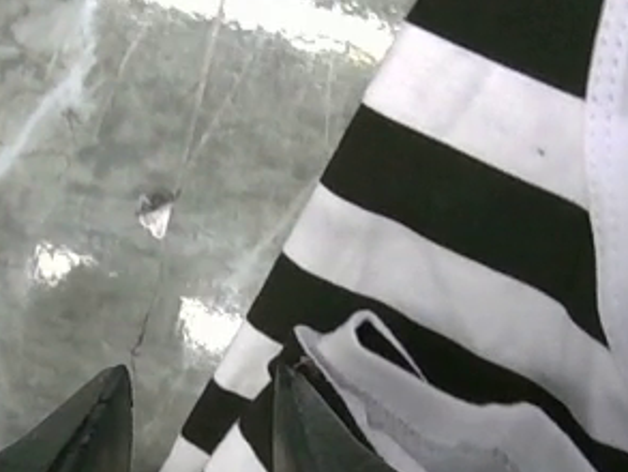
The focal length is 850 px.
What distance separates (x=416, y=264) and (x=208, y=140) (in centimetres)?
5.9

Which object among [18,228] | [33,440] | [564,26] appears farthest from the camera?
[18,228]

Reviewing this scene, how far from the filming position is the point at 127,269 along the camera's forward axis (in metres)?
0.22

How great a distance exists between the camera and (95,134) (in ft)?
0.71

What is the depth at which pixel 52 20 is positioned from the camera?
21.5 cm

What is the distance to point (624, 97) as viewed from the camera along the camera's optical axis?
0.18m

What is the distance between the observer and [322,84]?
19.7 cm

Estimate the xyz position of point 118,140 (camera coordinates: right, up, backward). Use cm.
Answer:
(-5.0, 2.4, -21.4)

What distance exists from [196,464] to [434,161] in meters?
0.10

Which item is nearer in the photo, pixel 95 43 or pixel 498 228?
pixel 498 228

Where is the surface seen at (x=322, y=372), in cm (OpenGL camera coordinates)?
(0.2, -3.1, -19.0)

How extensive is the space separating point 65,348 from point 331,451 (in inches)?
5.70

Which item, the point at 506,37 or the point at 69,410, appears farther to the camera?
the point at 506,37

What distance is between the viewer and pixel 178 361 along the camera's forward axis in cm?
21.7

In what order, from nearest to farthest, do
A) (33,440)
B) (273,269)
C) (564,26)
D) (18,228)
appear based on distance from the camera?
1. (33,440)
2. (564,26)
3. (273,269)
4. (18,228)

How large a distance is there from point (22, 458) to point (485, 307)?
11.7 cm

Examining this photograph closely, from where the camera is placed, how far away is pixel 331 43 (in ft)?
0.64

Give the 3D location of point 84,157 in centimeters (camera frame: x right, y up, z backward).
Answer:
(-6.0, 2.0, -21.8)

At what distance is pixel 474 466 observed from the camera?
185 millimetres

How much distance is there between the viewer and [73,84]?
21.6 cm

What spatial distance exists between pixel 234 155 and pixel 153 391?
2.64 inches

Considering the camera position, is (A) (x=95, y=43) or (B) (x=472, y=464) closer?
(B) (x=472, y=464)

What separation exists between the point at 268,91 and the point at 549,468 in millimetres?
105
